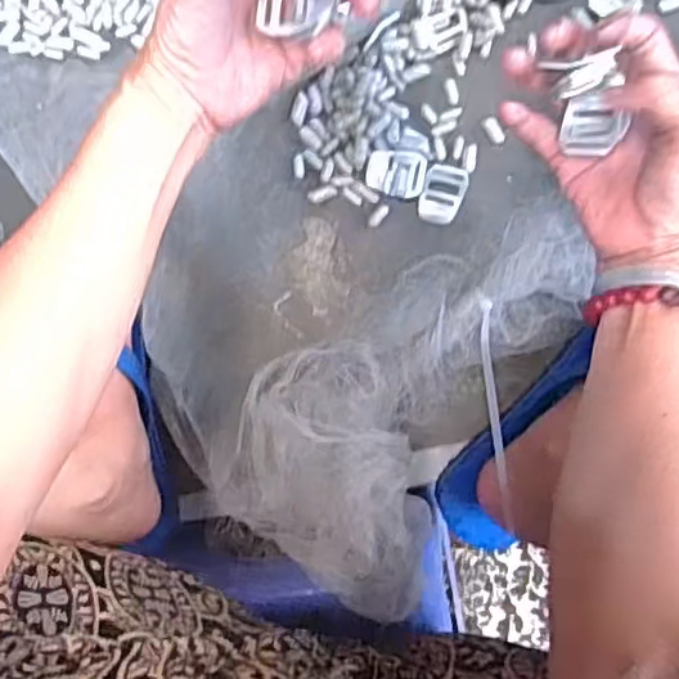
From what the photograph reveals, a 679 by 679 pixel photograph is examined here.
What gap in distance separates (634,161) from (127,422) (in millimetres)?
346

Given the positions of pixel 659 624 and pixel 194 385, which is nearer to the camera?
pixel 659 624

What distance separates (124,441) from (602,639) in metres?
0.318

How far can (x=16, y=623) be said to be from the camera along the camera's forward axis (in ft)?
1.121

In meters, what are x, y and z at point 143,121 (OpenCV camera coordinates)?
(-0.090, -0.099, 0.350)

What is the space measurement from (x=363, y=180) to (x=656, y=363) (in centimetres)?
23.9

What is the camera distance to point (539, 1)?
517 millimetres

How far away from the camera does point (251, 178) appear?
0.548 meters

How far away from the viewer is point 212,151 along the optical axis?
1.695ft

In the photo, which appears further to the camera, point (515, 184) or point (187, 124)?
point (515, 184)

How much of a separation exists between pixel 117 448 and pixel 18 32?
0.300m

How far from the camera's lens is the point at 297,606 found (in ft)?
1.742

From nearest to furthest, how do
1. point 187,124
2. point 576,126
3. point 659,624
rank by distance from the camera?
point 659,624 < point 187,124 < point 576,126

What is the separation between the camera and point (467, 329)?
0.539 m

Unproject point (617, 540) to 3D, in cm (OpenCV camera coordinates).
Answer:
(12.2, 8.9, 35.0)

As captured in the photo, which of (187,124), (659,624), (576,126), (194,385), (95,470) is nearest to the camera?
(659,624)

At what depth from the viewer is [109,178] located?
1.124ft

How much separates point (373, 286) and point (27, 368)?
0.942ft

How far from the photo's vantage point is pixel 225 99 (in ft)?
1.217

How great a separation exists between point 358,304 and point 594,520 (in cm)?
24.5

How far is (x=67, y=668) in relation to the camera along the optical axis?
350 millimetres

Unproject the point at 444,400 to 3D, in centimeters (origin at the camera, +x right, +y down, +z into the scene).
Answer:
(7.2, 4.3, 55.1)

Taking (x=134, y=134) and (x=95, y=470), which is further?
(x=95, y=470)
